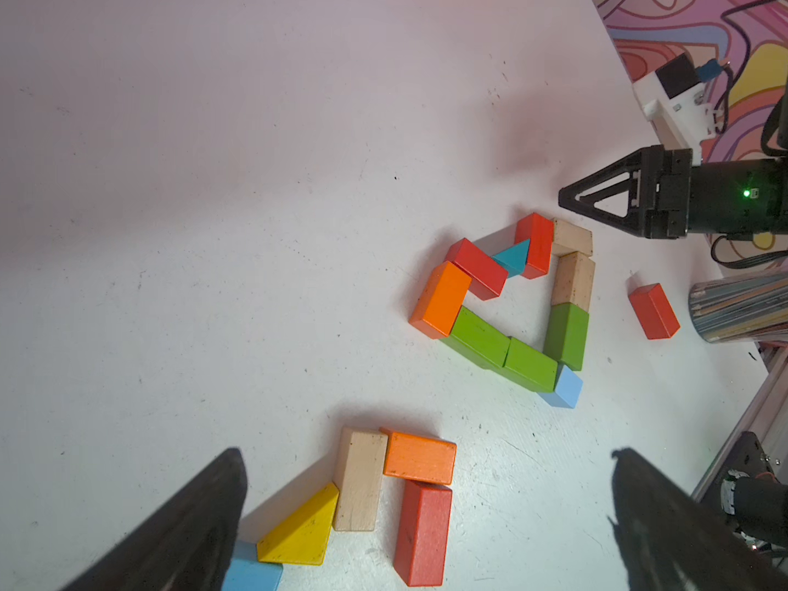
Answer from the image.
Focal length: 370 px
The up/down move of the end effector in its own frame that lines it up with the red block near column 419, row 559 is 22 cm down.
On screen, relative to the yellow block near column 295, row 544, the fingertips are higher.
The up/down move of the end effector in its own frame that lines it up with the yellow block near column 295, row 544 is 18 cm down.
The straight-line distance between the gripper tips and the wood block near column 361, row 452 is 20 cm.
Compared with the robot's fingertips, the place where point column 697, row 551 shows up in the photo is lower.
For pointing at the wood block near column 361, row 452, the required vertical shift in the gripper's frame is down.
